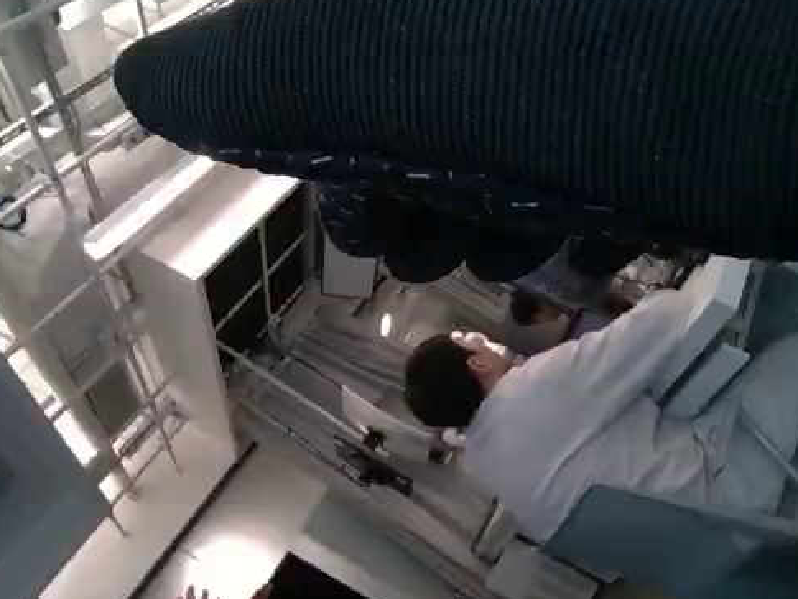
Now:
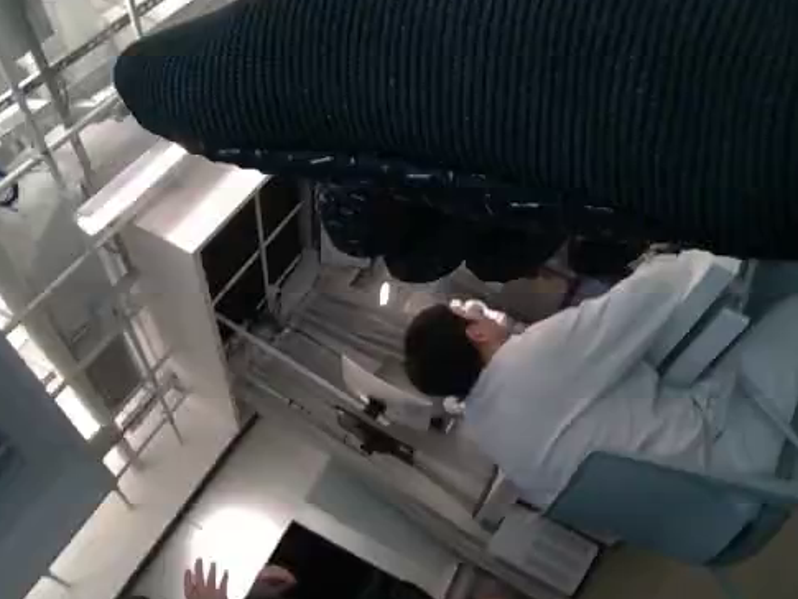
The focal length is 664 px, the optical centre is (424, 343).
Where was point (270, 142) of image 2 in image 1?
on the gripper
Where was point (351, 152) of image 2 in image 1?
on the gripper
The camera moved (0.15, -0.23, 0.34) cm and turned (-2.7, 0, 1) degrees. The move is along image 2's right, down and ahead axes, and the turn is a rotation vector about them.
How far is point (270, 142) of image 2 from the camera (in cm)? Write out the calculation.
In image 1: it moves with the camera, so can't triangulate
Depth by eye: about 8.2 cm
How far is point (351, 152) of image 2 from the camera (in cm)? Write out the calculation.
In image 1: it moves with the camera, so can't triangulate
Depth by eye: about 7.9 cm
